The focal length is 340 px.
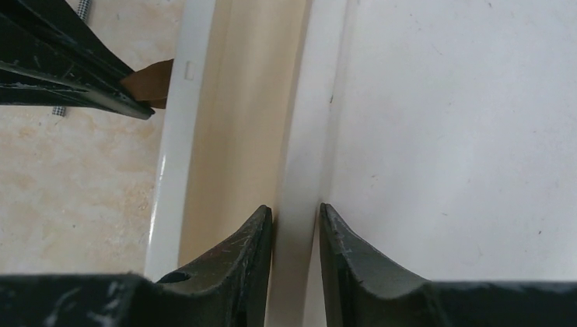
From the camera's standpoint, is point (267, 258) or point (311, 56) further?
point (311, 56)

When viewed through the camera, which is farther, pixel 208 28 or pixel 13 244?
pixel 13 244

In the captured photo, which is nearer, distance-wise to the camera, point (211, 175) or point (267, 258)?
point (267, 258)

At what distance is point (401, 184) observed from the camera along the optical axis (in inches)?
6.14

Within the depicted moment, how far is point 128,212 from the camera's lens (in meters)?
0.361

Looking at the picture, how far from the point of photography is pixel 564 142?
0.555ft

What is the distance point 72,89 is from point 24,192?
0.260m

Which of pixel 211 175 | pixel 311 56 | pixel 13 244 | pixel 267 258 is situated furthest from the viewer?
pixel 13 244

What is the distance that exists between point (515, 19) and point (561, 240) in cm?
11.8

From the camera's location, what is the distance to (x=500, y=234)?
16.3cm

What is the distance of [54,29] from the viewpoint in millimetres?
132

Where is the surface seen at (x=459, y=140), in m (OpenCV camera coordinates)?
(0.085, -0.011, 0.162)

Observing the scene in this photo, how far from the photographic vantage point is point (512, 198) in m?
0.164

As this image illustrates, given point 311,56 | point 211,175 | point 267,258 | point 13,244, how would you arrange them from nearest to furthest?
point 267,258 < point 311,56 < point 211,175 < point 13,244

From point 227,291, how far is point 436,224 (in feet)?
0.417

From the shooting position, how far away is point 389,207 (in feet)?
0.505

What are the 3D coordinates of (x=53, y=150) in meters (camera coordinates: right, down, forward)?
(-0.240, -0.013, 0.352)

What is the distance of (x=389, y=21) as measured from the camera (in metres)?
0.160

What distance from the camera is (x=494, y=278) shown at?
0.534 ft

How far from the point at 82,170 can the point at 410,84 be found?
0.338 metres

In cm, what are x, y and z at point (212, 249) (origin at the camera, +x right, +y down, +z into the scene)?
(-2.1, 2.4, 9.5)

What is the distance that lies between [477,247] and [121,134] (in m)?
0.346

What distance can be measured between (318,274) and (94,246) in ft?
0.991
